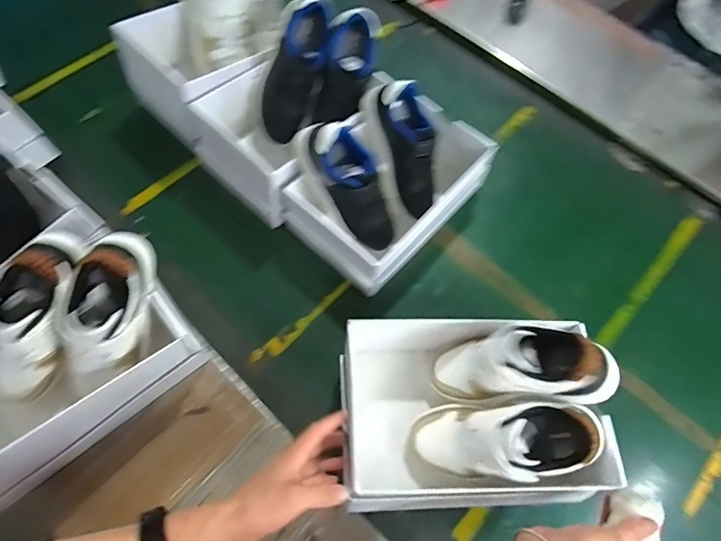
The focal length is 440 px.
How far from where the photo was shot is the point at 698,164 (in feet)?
3.342

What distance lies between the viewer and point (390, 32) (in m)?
0.930

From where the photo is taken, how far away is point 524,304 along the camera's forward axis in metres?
0.699

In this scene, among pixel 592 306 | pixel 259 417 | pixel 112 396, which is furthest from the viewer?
pixel 592 306

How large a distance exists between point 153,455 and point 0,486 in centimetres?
15.3

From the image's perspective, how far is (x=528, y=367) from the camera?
0.453 m

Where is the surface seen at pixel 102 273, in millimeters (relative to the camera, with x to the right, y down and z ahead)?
(-301, 4, 509)

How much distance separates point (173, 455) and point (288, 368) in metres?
0.179

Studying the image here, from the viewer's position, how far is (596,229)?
800mm

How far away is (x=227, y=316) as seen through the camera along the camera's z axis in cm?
77.4

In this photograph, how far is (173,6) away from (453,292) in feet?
2.212

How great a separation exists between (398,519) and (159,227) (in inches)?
22.83

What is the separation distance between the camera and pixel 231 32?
74.1 cm

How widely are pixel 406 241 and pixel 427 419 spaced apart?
9.36 inches

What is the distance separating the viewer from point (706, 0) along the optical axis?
890 mm

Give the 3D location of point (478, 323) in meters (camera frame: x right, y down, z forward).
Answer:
(0.142, 0.063, 0.522)

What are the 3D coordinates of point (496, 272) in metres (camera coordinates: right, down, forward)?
(0.227, 0.004, 0.725)

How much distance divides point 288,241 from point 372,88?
0.310m

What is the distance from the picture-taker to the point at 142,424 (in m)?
0.575

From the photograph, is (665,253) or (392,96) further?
(665,253)

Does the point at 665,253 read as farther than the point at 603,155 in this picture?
No

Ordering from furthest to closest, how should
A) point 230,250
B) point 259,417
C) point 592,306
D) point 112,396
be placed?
point 230,250 > point 592,306 > point 259,417 > point 112,396

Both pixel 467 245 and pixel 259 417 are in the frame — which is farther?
pixel 467 245
